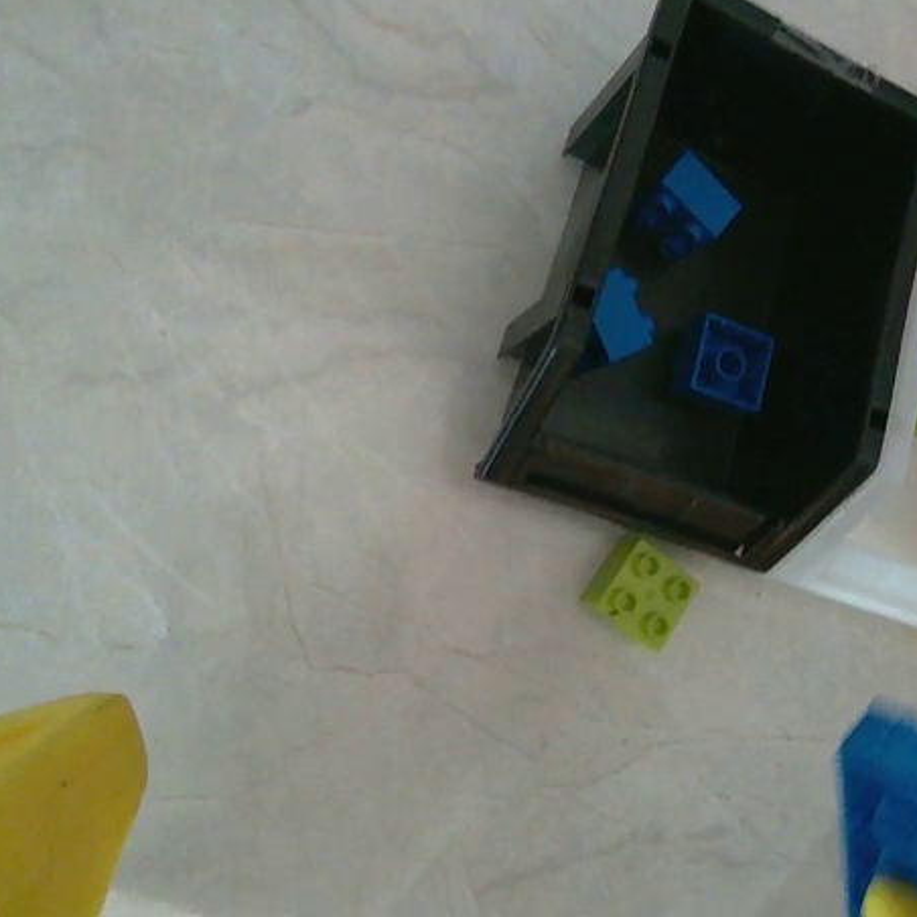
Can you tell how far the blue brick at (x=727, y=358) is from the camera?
That's 0.322 m.
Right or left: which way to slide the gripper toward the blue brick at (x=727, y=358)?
That's right.
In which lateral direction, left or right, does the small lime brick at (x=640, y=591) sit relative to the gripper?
Right, as far as I can tell.
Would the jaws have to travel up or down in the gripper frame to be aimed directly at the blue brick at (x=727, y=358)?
In the gripper's own frame, pointing straight at the blue brick at (x=727, y=358) requires the gripper to move down.
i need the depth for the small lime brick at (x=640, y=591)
Approximately 0.301 m.
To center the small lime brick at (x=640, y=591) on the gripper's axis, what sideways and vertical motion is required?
The gripper should go 0.040 m right and 0.113 m down.
